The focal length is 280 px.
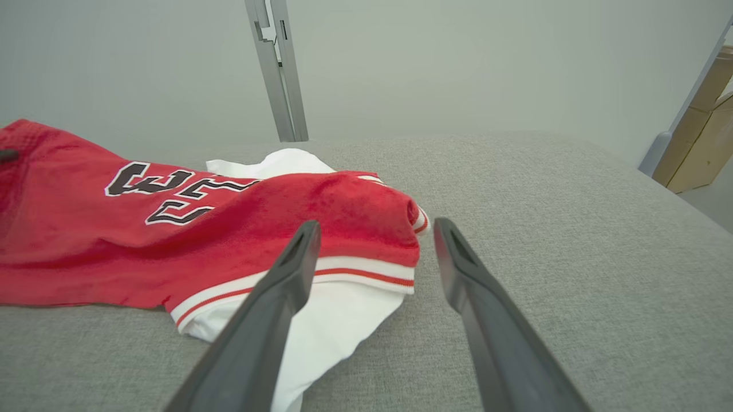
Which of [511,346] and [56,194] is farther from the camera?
[56,194]

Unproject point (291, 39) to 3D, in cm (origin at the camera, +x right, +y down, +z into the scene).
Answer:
(-15.7, -34.8, 58.4)

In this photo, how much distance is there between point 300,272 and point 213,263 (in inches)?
5.72

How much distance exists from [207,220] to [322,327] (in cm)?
11.7

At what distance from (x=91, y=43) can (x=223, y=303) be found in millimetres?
769

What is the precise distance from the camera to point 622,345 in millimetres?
168

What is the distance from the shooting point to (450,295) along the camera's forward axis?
8.7cm

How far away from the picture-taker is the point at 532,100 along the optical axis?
663 millimetres

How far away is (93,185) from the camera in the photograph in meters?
0.250

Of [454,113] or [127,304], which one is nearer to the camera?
[127,304]

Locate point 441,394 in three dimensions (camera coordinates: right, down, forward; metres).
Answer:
(0.041, 0.102, 0.152)

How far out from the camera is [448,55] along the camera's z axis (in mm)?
605

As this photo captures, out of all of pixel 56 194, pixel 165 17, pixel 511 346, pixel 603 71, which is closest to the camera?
pixel 511 346

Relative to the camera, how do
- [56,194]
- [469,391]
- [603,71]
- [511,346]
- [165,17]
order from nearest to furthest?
[511,346], [469,391], [56,194], [165,17], [603,71]

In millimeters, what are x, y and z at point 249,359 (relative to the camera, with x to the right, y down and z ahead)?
(-24, 32, 59)

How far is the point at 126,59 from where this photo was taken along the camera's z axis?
598mm

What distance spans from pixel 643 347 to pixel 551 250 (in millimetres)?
81

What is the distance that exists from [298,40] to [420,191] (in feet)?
1.595

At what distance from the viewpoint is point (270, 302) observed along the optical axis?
7.2 centimetres

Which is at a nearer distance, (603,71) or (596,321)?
(596,321)

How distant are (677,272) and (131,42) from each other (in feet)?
3.023

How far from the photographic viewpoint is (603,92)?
650 millimetres

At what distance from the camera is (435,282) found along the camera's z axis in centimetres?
20.4
